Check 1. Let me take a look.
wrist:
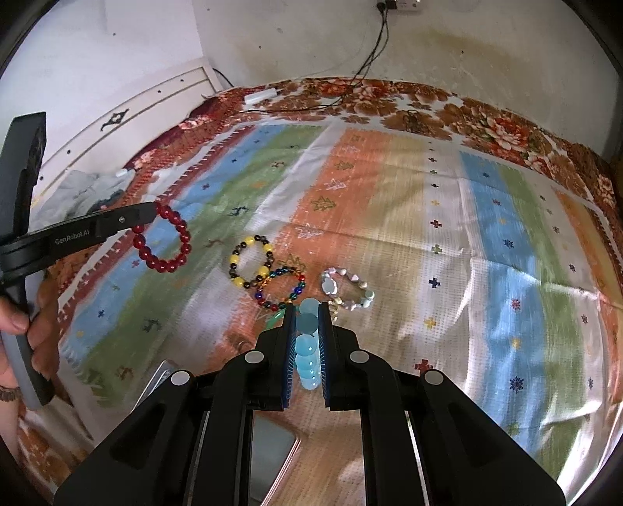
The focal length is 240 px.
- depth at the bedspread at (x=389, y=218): 0.360 m
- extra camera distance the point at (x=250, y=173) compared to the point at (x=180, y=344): 0.240 m
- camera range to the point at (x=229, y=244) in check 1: 0.358 m
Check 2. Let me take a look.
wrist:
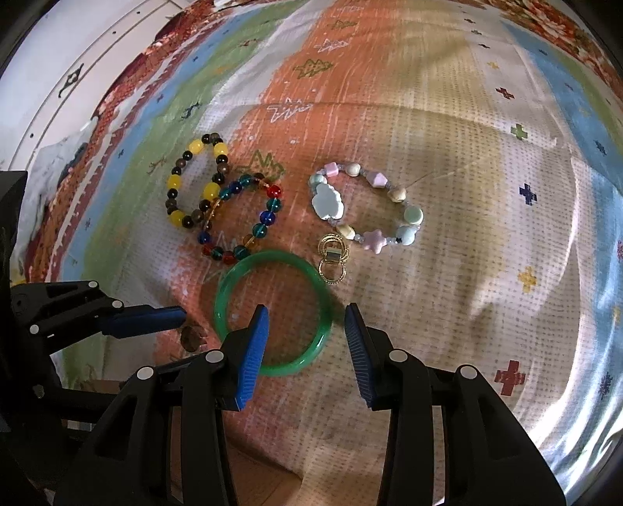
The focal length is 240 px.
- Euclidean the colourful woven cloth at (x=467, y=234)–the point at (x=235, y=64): 0.328 m
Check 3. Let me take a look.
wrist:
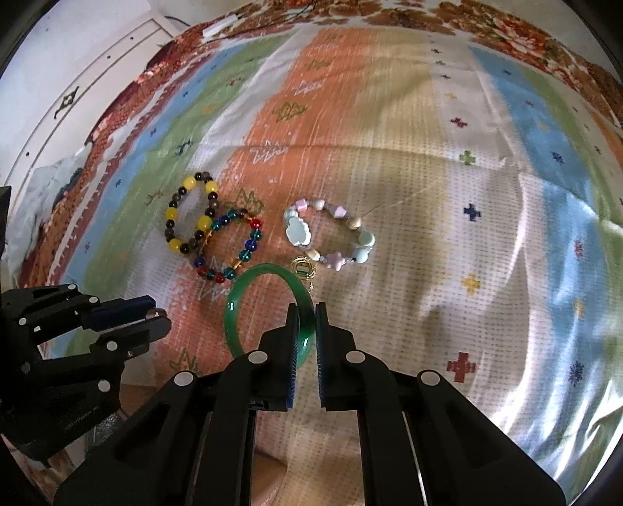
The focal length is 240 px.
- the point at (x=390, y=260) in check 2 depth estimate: 0.123 m
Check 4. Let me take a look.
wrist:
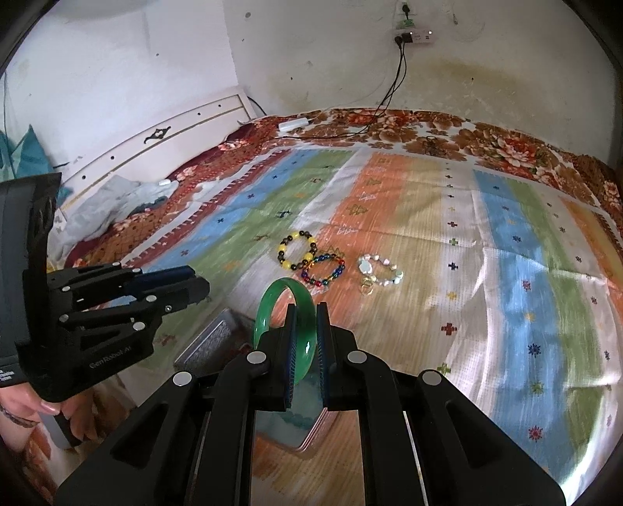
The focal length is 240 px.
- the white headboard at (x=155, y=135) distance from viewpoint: 0.784 m
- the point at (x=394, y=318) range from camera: 0.273 m
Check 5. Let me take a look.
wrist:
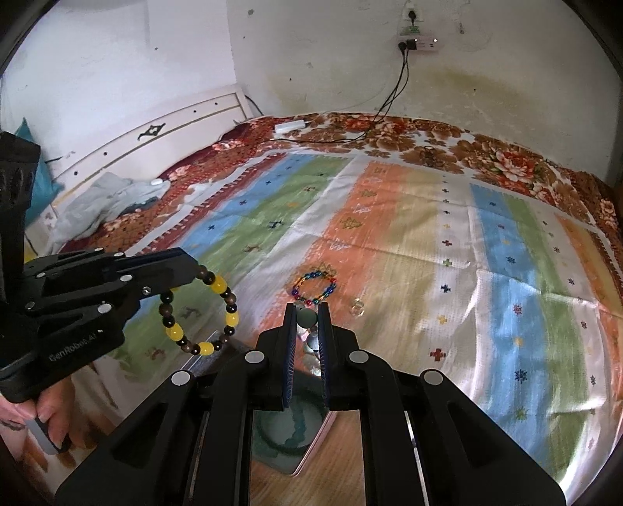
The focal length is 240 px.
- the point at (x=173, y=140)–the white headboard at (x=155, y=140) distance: 0.088 m
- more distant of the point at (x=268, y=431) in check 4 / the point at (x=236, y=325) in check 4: the point at (x=236, y=325) in check 4
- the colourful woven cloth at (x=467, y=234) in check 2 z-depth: 0.113 m
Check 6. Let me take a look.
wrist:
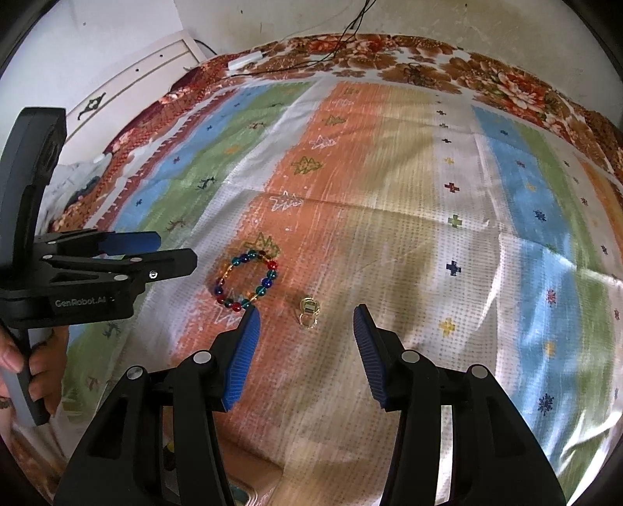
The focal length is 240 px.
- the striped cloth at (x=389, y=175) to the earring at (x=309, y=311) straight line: 0.188 m
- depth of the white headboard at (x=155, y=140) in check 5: 0.780 m
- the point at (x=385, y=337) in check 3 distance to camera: 0.140 m
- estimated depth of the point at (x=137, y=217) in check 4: 0.579 m
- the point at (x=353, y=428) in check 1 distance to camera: 0.182 m
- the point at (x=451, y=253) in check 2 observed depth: 0.114 m
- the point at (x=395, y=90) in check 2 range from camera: 0.151 m
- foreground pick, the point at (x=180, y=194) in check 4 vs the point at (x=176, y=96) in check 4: the point at (x=180, y=194) in check 4
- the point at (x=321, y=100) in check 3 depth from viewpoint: 0.238 m
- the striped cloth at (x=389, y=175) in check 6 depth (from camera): 0.270 m
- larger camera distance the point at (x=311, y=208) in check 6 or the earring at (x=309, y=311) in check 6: the point at (x=311, y=208) in check 6
